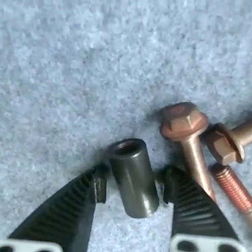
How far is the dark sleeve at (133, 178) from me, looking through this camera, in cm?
Roughly 12.0 cm from the viewpoint.
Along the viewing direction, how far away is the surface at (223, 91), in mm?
Somewhere near 118 mm.
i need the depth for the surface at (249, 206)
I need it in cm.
About 13.7 cm from the camera.
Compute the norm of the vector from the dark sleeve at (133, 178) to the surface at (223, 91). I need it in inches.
The distance is about 2.5 in.
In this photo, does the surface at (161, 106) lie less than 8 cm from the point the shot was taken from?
no
